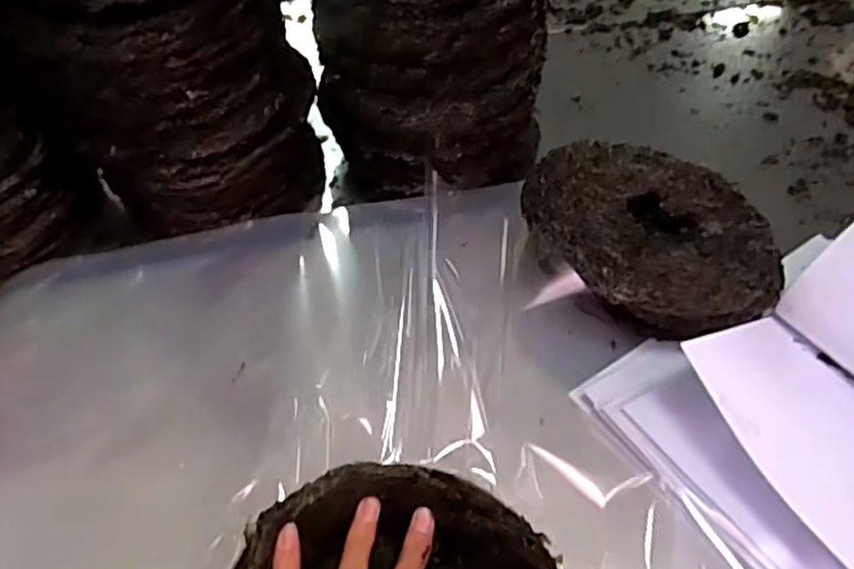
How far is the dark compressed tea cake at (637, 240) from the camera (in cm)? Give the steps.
Edge pixels: (536, 163), (776, 304)
Real size ≈ 23.2 cm
Apparent size = √((776 − 536)² + (304 − 163)²) = 278 px
Focal length ≈ 710 px
Distance from the camera = focal length × real size / apparent size = 710 × 23.2 / 278 = 59.3 cm
